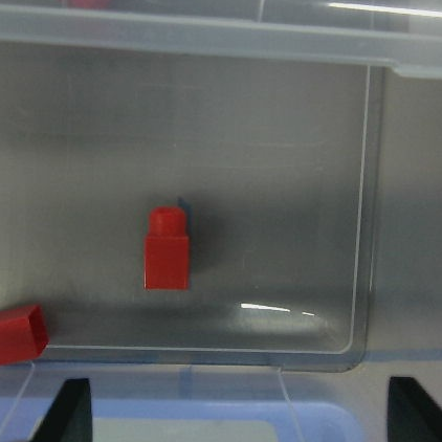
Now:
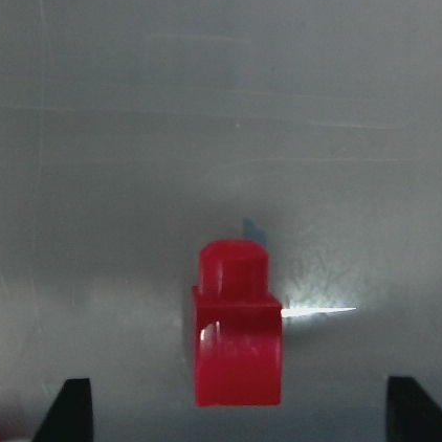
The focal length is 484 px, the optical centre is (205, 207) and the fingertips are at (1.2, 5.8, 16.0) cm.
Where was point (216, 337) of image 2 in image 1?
[154, 253]
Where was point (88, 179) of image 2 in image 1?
[92, 174]
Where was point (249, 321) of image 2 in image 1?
[172, 245]
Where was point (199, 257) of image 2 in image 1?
[149, 215]
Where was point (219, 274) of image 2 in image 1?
[159, 223]
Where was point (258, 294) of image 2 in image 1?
[178, 233]
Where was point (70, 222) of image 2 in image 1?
[82, 197]
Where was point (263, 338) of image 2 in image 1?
[179, 254]
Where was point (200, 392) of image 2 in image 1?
[147, 281]
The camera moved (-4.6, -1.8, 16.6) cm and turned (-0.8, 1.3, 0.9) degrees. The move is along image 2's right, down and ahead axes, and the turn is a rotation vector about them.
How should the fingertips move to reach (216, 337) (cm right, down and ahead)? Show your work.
Match in image 1: (154, 253)
Lens distortion: small
With the camera's turn undone = (154, 253) rotated by (0.8, -1.3, -0.9) degrees = (144, 247)
Disparity in y = 247 - 337 = -90 px
Pixels from centre = 247 - 207 = 40 px
Depth = (focal length * move down - pixels from centre * move ahead) / disparity = (484 * (-1.8) - 40 * 16.6) / (-90) = (-871.2 - 664) / (-90) = -1535.2 / (-90) = 17.1 cm
Right of the camera = (x - centre x) * depth / focal length = (216 - 205) * 17.1 / 484 = 0.4 cm
Down from the camera = (y - centre y) * depth / focal length = (337 - 207) * 17.1 / 484 = 4.6 cm
From the fingertips = (right, down, depth) - fingertips = (0.4, 4.6, 17.1) - (1.2, 5.8, 16.0) = (-0.8, -1.2, 1.1) cm
Between the fingers? maybe
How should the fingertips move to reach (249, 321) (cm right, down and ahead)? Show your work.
Match in image 1: (172, 245)
Lens distortion: small
With the camera's turn undone = (172, 245) rotated by (0.8, -1.3, -0.9) degrees = (162, 239)
Disparity in x = 162 - 249 = -87 px
Pixels from centre = 162 - 205 = -43 px
Depth = (focal length * move right - pixels from centre * move ahead) / disparity = (484 * (-4.6) - (-43) * 16.6) / (-87) = (-2226.4 - (-713.8)) / (-87) = -1512.6 / (-87) = 17.4 cm
Right of the camera = (x - centre x) * depth / focal length = (249 - 205) * 17.4 / 484 = 1.6 cm
Down from the camera = (y - centre y) * depth / focal length = (321 - 207) * 17.4 / 484 = 4.1 cm
From the fingertips = (right, down, depth) - fingertips = (1.6, 4.1, 17.4) - (1.2, 5.8, 16.0) = (0.4, -1.7, 1.4) cm
Between the fingers? no
